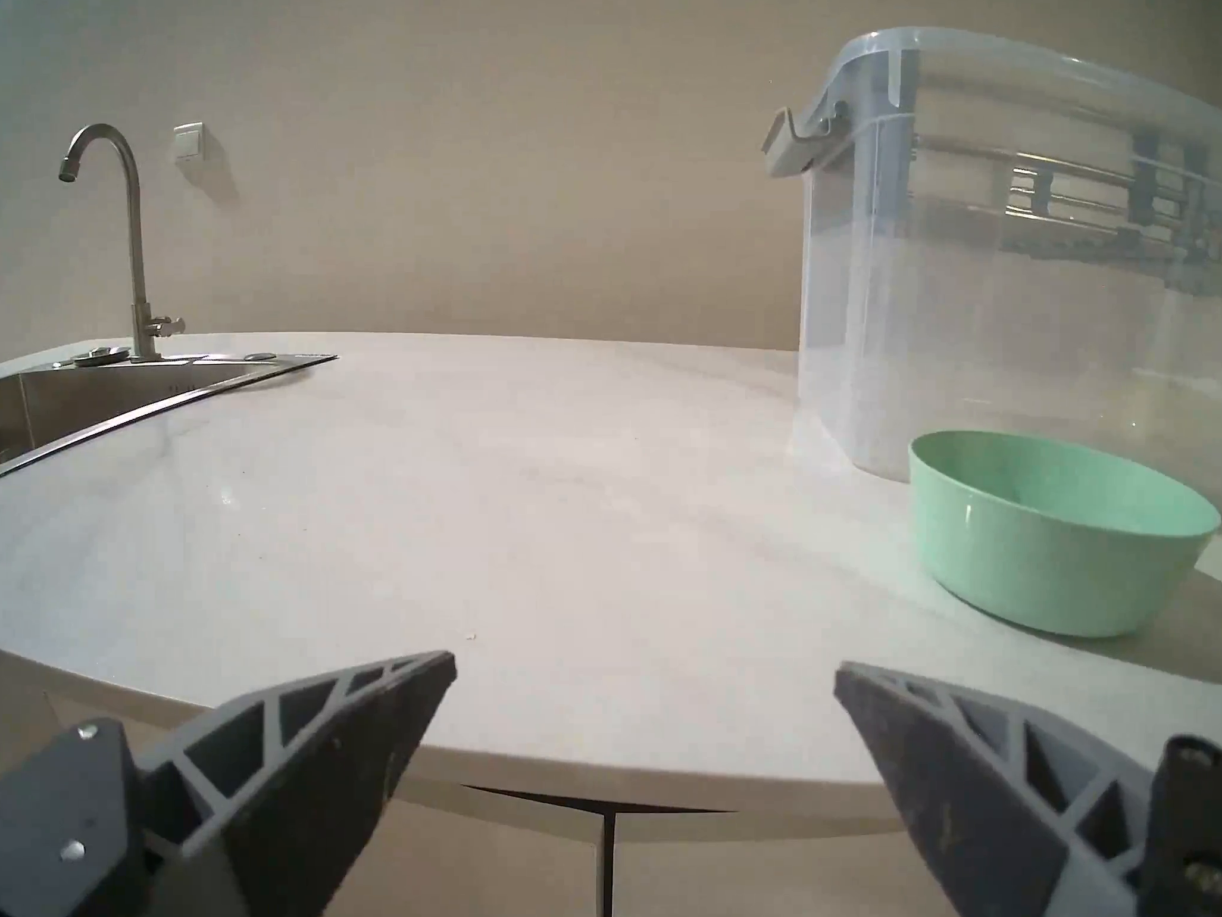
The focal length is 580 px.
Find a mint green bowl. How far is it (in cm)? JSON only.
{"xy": [1065, 539], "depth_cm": 16.5}
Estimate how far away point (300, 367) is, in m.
0.60
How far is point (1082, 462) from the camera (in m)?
0.24
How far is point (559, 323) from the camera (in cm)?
115.7
